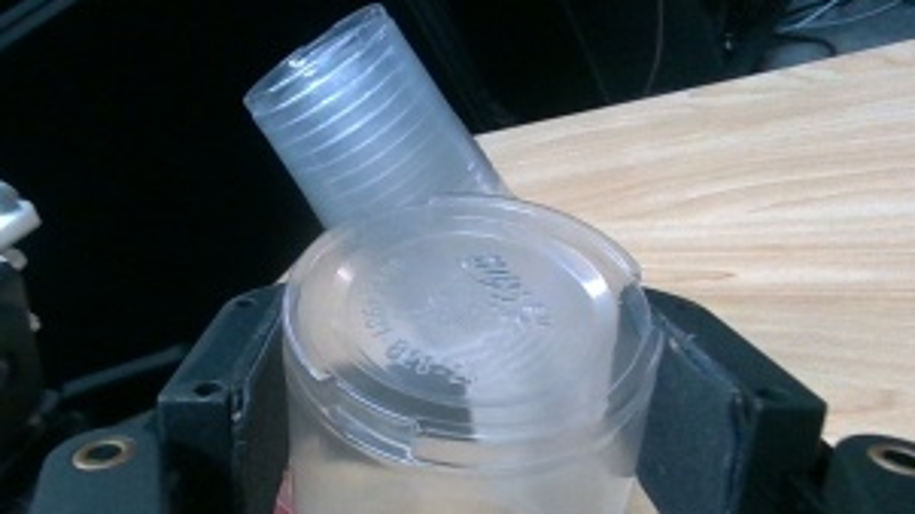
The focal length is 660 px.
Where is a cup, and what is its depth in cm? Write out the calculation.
Pixel: (475, 339)
Opposite edges: (290, 433), (639, 433)
Apparent span = 639 - 290 = 349 px
Actual span ~ 5.1 cm
Distance from the camera = focal length * actual span / apparent span = 660 * 5.1 / 349 = 9.6 cm
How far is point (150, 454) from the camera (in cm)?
7.1
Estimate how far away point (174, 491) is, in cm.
7.2
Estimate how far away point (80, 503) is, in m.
0.06
